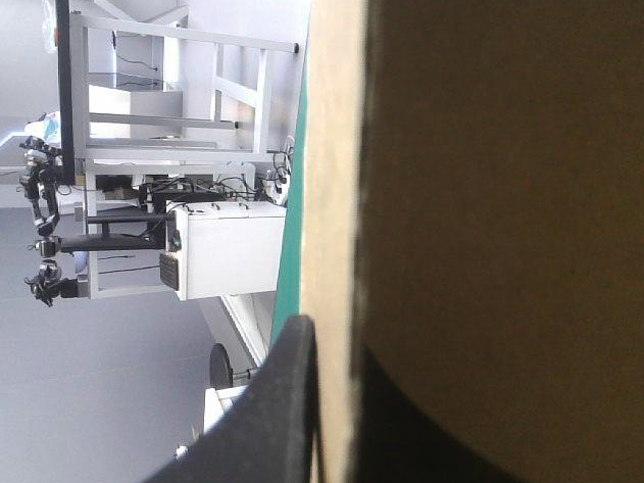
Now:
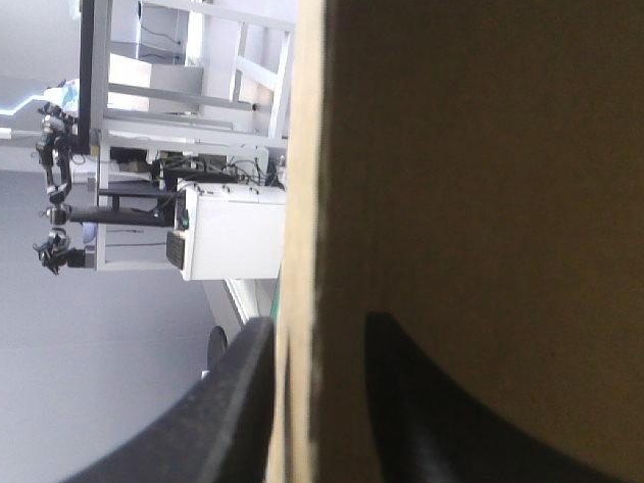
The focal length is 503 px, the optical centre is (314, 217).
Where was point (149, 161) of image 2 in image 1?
[135, 187]
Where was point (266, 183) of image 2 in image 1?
[255, 198]
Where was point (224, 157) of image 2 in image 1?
[210, 176]
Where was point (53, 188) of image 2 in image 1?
[41, 220]
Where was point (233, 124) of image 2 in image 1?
[216, 143]
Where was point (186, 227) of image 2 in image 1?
[178, 248]
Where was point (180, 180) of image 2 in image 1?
[168, 202]
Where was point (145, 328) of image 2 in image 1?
[144, 354]
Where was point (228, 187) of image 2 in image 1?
[217, 205]
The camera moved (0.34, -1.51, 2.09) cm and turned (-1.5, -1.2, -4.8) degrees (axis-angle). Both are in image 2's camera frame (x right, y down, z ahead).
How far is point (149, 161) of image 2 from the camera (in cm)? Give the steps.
In image 1: (135, 187)
Lens distortion: small
Corrected for the turn = (135, 187) rotated by (1.5, 1.2, 4.8) degrees = (150, 160)
Parallax in x = 150 - 149 = 1 px, too small to triangulate
Depth ≈ 280.3 cm
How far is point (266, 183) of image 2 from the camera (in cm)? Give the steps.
In image 1: (255, 198)
Lens distortion: small
Corrected for the turn = (255, 198) rotated by (1.5, 1.2, 4.8) degrees = (268, 180)
Parallax in y = 180 - 183 = -3 px, too small to triangulate
Depth ≈ 278.8 cm
